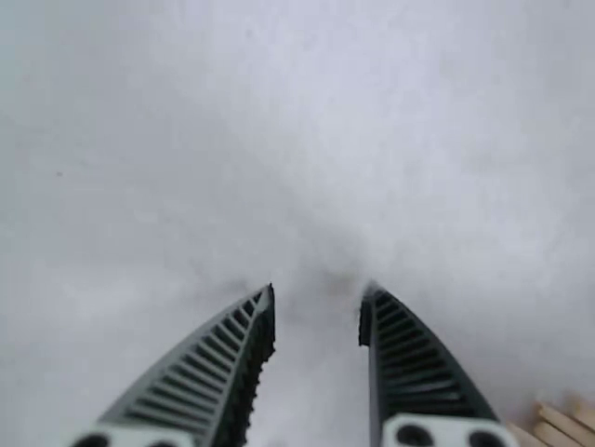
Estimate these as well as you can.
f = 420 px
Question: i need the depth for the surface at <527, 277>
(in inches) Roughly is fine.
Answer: 5

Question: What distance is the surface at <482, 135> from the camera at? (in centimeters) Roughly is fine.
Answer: 11

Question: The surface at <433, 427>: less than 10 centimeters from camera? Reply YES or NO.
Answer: YES.

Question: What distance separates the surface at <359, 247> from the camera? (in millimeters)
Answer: 120

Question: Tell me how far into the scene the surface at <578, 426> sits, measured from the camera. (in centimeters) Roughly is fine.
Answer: 13

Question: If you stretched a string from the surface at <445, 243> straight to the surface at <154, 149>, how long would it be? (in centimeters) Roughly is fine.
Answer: 8

